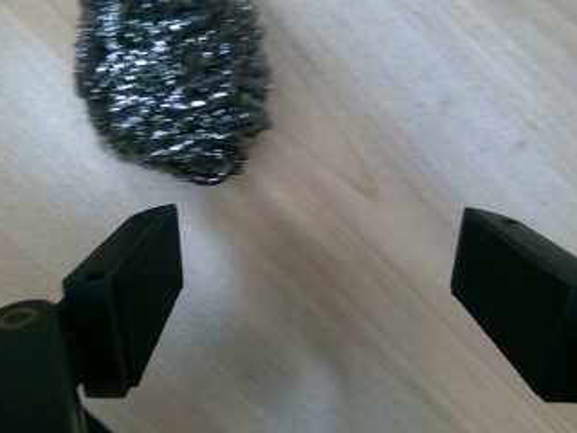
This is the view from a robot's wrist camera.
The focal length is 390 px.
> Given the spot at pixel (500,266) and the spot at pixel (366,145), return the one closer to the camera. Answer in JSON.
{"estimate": "spot at pixel (500,266)"}
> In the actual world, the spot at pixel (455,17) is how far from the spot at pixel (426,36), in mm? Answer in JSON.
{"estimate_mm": 11}
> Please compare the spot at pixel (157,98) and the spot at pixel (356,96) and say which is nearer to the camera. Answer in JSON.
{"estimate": "spot at pixel (157,98)"}
